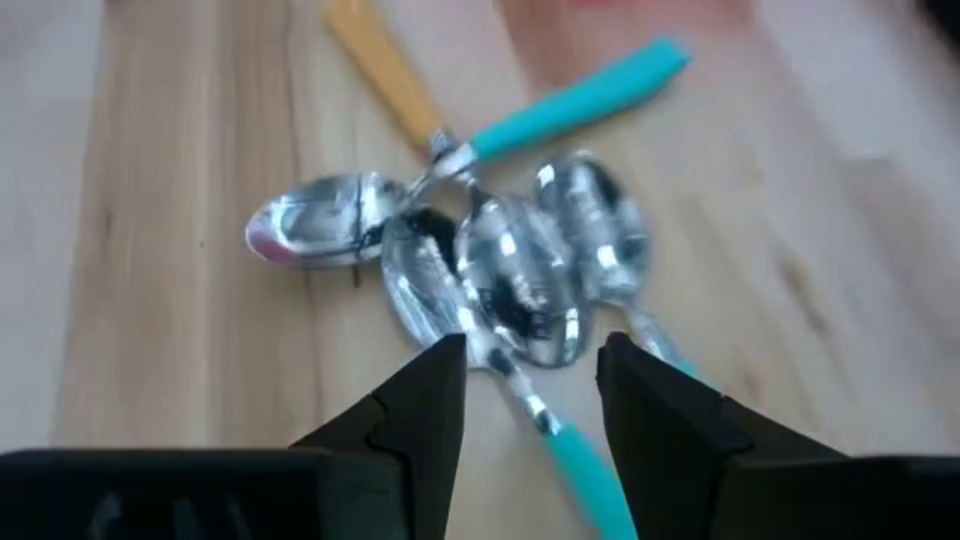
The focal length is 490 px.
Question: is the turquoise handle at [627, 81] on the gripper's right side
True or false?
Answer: true

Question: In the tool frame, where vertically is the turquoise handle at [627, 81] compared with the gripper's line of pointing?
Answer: Roughly 5.9 centimeters up.

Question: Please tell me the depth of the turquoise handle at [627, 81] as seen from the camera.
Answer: 20.9 centimeters, roughly.

